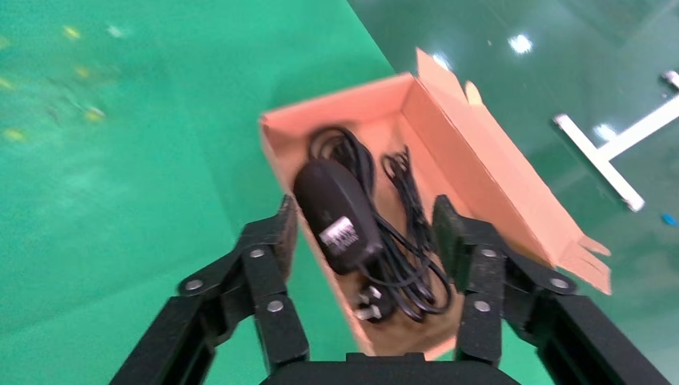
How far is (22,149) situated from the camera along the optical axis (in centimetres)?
32.4

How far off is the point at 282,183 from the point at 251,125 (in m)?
0.101

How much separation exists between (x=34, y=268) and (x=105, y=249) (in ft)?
0.162

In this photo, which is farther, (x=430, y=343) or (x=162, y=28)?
(x=162, y=28)

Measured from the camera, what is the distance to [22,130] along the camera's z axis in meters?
0.334

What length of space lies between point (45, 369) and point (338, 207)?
0.807 ft

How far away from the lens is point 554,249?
1.085ft

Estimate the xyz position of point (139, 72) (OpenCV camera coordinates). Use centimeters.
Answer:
(-23.3, -14.3, 40.0)

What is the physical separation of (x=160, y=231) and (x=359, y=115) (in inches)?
9.16

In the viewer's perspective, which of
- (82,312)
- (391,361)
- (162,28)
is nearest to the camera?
(391,361)

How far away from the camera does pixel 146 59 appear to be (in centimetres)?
41.1

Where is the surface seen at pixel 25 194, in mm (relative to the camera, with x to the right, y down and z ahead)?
(-280, -2, 305)

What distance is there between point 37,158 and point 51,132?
1.22 inches

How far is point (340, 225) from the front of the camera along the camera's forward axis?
0.298 meters

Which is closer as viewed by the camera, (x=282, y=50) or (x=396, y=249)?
(x=396, y=249)

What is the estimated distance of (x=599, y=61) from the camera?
84.6 centimetres

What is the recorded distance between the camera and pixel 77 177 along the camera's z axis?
0.323 metres

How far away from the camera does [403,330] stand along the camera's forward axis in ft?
1.067

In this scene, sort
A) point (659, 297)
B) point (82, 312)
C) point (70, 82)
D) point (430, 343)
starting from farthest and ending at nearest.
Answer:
point (659, 297) → point (70, 82) → point (430, 343) → point (82, 312)

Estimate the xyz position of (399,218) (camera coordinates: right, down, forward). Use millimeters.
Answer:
(62, 24, 374)

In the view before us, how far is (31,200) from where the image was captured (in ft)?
0.998

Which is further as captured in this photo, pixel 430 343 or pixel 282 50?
pixel 282 50

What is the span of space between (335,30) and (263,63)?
13.6 centimetres
